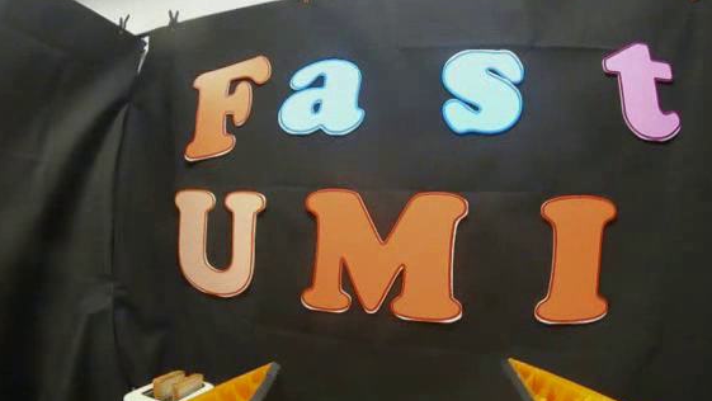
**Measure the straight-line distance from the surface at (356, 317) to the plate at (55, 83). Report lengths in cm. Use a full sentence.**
This image doesn't seem to have a plate in it.

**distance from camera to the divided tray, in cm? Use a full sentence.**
No divided tray in view, so I can't say.

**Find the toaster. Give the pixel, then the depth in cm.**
(163, 394), 63.6 centimetres

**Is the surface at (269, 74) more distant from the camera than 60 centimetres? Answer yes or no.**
yes

